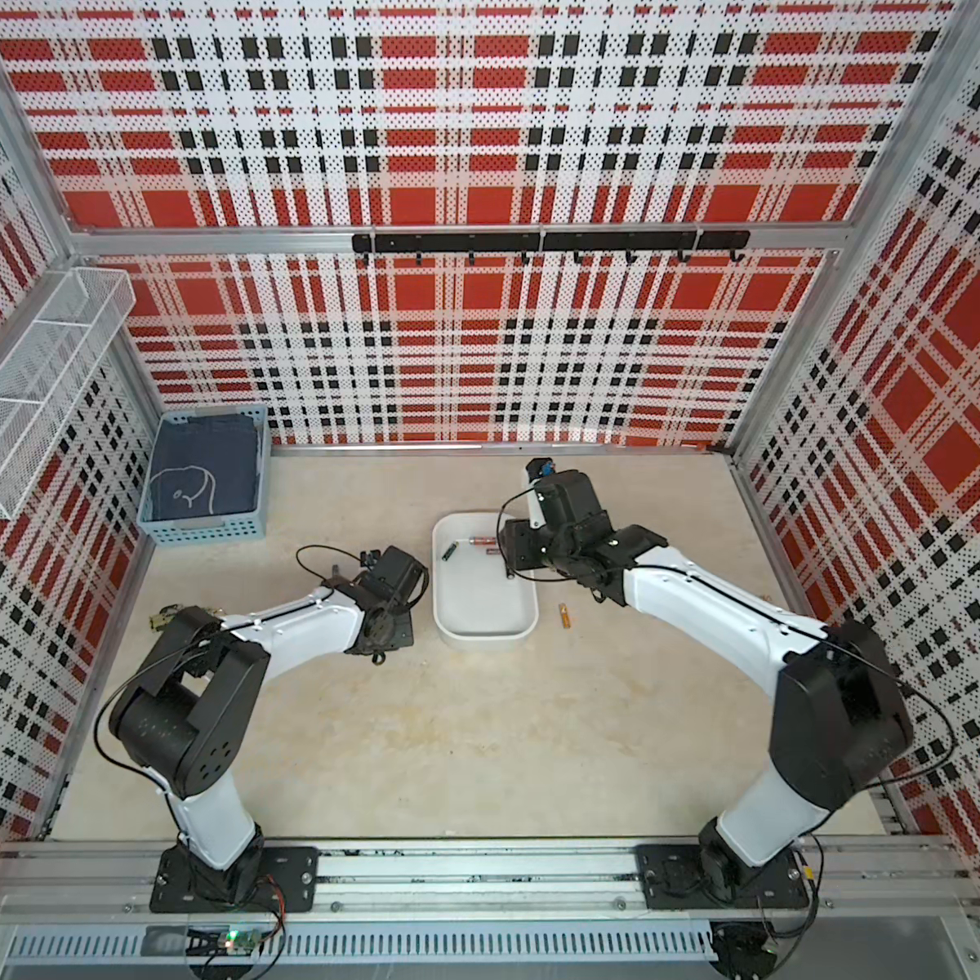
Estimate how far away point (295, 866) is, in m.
0.755
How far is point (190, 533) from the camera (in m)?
1.060
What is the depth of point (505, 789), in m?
0.818
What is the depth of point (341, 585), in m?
0.707
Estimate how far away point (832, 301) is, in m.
0.977
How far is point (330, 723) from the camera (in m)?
0.883
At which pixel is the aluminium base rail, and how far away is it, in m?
(386, 912), 0.743 m
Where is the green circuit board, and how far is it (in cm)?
(203, 942), 73.3 cm
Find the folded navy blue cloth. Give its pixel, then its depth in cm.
(203, 465), 109.8 cm
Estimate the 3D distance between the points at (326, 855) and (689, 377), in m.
1.022
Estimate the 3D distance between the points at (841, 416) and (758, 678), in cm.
67.8
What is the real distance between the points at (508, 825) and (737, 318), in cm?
91.4
